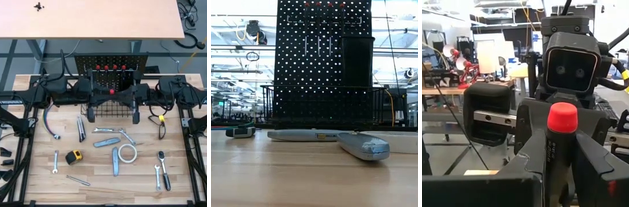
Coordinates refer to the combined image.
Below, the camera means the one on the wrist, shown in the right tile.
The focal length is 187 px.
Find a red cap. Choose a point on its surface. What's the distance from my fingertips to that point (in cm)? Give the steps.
Where the fingertips would meet: pixel (561, 138), depth ≈ 11.0 cm
Red cap: pixel (563, 117), depth ≈ 8.3 cm
Forward = object depth - fingertip depth = 8.3 - 11.0 = -2.7 cm
Right of the fingertips ≈ -0.2 cm
Down from the fingertips ≈ -1.4 cm
Total distance = √(forward² + right² + down²) = √((-2.7)² + (-0.2)² + (-1.4)²) = 3.0 cm
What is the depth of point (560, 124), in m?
0.084
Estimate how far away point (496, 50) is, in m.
2.121
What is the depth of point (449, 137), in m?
3.080
